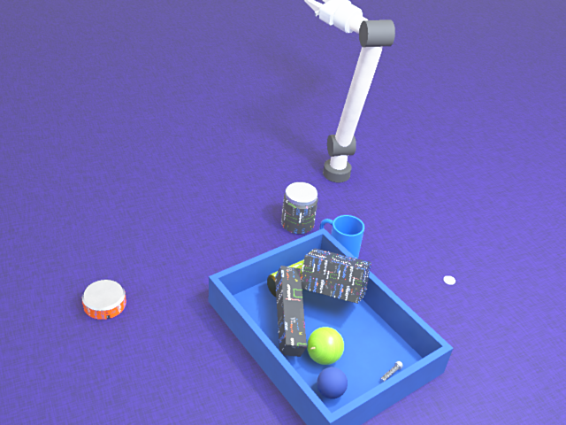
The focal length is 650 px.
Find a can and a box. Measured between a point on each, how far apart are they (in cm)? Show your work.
Can: pixel (103, 299), depth ~ 131.4 cm
Box: pixel (335, 275), depth ~ 131.0 cm
Offset across the image ~ 46.8 cm
Depth offset = 131.4 - 131.0 = 0.4 cm
Total distance = sqrt(offset across the image**2 + depth offset**2) = sqrt(46.8**2 + 0.4**2) = 46.8 cm
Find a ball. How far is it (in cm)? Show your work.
Location: (332, 382)
Opposite edges: (317, 382), (347, 382)
Span in pixels = 347 - 317 = 30 px
True span ~ 5.5 cm
Distance = focal length * true span / span in pixels = 650 * 5.5 / 30 = 119.2 cm
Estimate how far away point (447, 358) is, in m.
1.252
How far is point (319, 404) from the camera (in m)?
1.119
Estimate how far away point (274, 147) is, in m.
1.851
